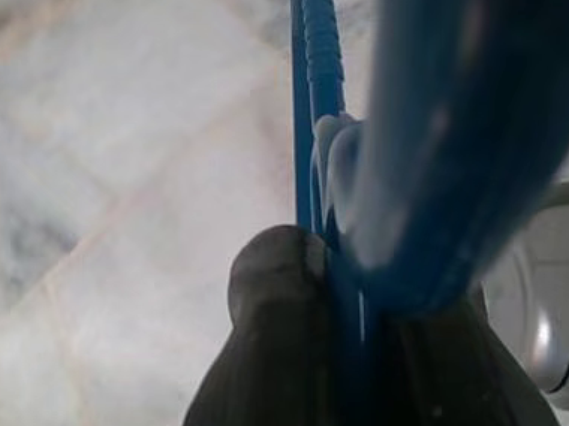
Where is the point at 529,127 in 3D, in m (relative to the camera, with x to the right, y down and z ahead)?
(0.028, -0.010, 0.070)

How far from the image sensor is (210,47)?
61.5 cm

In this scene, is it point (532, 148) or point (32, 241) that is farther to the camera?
point (32, 241)

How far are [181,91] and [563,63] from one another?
1.915 ft

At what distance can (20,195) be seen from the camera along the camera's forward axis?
67.0 cm

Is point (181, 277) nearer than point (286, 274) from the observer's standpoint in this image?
No

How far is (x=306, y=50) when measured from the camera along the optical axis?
0.530 feet

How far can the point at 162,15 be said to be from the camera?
61.5 centimetres

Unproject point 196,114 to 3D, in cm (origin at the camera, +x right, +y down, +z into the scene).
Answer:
(-8.9, -10.1, 62.4)

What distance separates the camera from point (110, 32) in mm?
625

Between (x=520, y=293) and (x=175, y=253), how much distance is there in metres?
0.45

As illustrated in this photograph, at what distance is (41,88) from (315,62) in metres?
0.59

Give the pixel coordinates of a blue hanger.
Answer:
(319, 71)

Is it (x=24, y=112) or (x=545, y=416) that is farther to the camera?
(x=24, y=112)

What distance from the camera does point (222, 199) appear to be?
0.63m

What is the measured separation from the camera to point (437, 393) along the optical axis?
0.06 m

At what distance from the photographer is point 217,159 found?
0.62 m

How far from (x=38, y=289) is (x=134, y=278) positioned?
0.11 m
